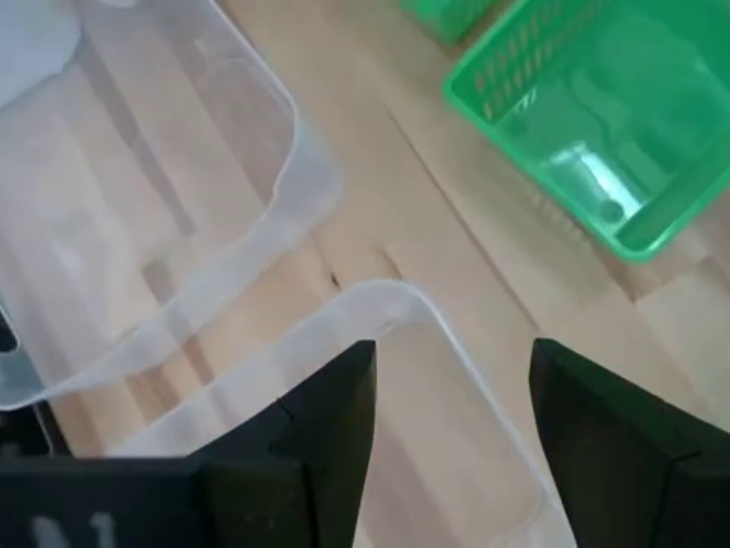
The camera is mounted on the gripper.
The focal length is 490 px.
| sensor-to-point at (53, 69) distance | 36 cm |
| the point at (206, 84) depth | 32 cm |
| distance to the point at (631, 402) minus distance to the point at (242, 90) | -24 cm |
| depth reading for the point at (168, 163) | 32 cm |
